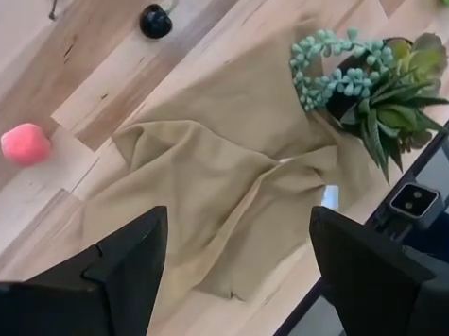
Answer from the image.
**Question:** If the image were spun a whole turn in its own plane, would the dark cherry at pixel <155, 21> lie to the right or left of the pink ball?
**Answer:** right

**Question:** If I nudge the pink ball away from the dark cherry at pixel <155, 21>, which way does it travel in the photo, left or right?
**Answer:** left

